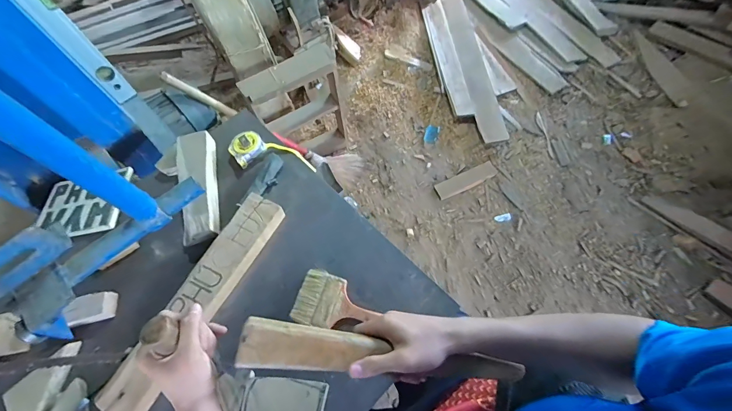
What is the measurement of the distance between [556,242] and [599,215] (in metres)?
0.26

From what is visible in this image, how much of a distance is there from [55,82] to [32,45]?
7.6 cm

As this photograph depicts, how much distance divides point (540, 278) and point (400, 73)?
1254 mm

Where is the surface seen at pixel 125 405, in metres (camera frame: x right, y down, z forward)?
(-0.357, 0.297, 0.500)

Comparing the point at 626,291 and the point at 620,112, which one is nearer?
the point at 626,291

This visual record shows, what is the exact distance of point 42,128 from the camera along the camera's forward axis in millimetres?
274

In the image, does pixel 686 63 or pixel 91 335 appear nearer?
pixel 91 335

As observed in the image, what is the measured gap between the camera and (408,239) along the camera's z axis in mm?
1430

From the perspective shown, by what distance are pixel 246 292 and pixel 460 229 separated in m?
1.05

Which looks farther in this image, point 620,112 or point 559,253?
point 620,112

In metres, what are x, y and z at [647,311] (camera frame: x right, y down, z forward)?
(1.006, 0.380, 1.206)

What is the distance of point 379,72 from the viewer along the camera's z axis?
1866 millimetres

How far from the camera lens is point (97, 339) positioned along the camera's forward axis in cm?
57.0

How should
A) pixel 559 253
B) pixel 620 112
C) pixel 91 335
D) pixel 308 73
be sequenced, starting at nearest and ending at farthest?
pixel 91 335, pixel 308 73, pixel 559 253, pixel 620 112

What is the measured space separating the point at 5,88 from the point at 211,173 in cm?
37.7

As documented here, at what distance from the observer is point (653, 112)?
166.9 cm

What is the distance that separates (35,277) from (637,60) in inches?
96.97

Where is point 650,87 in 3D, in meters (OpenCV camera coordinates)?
(1.450, -0.604, 1.719)

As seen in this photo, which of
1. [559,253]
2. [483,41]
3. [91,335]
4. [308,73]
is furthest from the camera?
[483,41]

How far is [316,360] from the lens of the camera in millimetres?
390

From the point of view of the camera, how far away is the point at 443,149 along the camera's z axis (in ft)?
5.37

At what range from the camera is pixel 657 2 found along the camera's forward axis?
69.59 inches

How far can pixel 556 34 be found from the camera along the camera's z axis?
1890 mm
